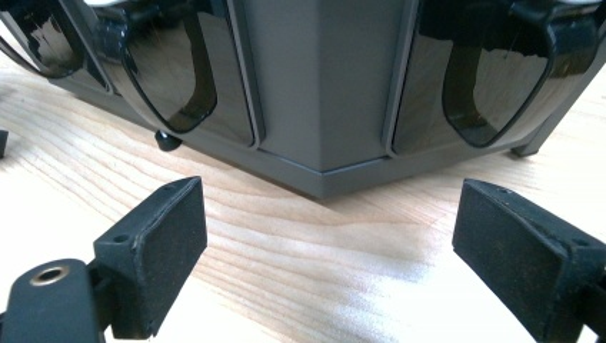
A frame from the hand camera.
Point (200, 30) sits 11.5 centimetres from the camera.
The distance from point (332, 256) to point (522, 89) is 11.1 centimetres.
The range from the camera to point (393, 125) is 12.7 centimetres.
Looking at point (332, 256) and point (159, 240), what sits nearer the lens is point (159, 240).
